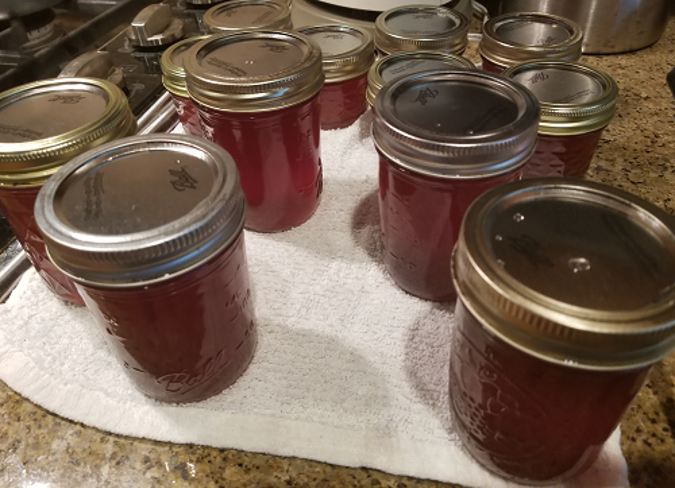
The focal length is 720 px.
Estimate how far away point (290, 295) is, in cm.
35.6
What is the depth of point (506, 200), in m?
0.264
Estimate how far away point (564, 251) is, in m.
0.246
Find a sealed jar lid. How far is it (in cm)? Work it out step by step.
Pixel: (141, 209)
Edge pixels: (41, 231), (240, 188)
Span in the image = sqrt((240 - 41)^2 + (231 - 188)^2) = 204 px
Physical span ≈ 7.6 cm
Distance from the camera = focal length * physical span / span in the image = 720 * 7.6 / 204 = 26.8 cm
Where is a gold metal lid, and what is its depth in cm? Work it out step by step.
Pixel: (254, 70)
Edge pixels: (185, 73), (320, 68)
Span in the image = sqrt((320 - 185)^2 + (73 - 68)^2) = 135 px
Physical span ≈ 6.7 cm
Distance from the camera = focal length * physical span / span in the image = 720 * 6.7 / 135 = 35.7 cm
